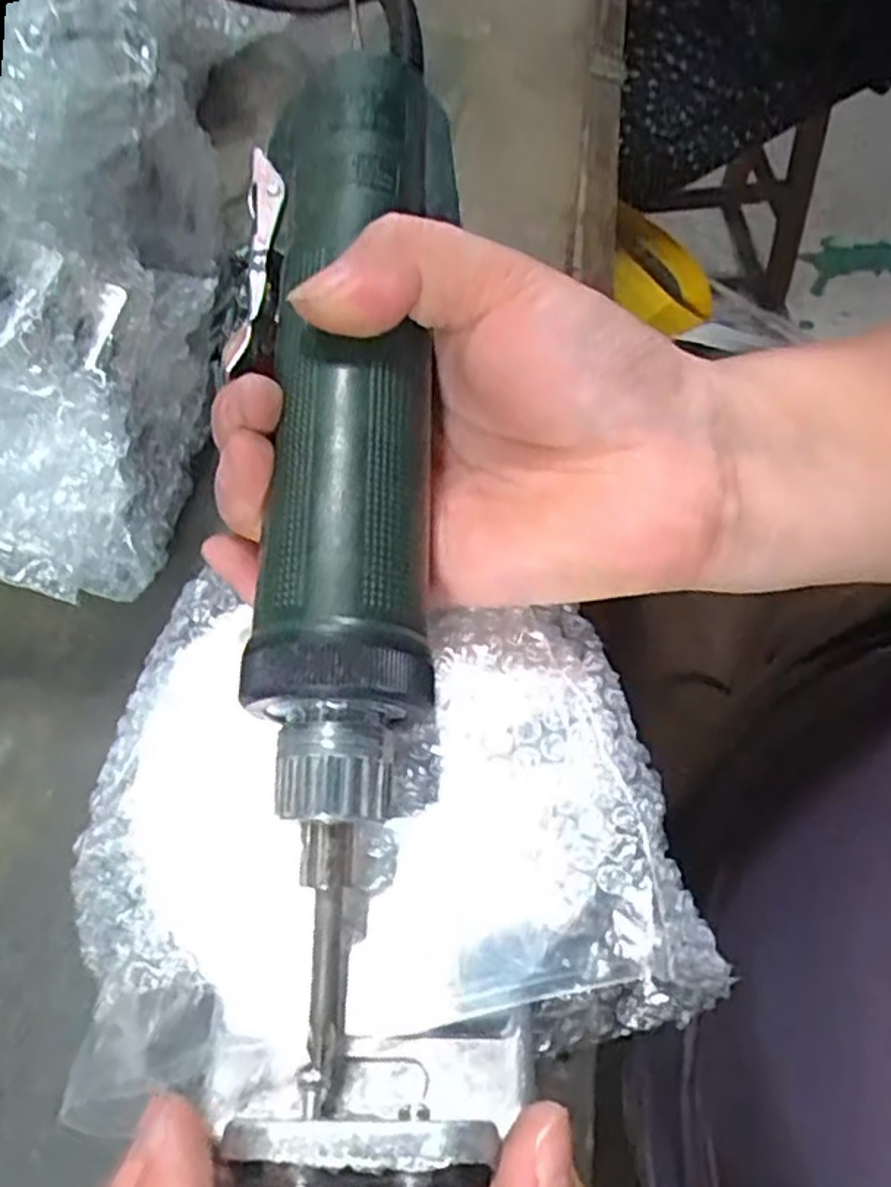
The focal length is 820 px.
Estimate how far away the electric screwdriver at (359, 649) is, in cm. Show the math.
Edges: (366, 53), (319, 1112)
Actual span across the line of sight ~ 24.9 cm
Span in the image = sqrt((366 - 319)**2 + (1112 - 53)**2) = 1060 px
Distance from the camera = focal length * actual span / span in the image = 820 * 24.9 / 1060 = 19.3 cm
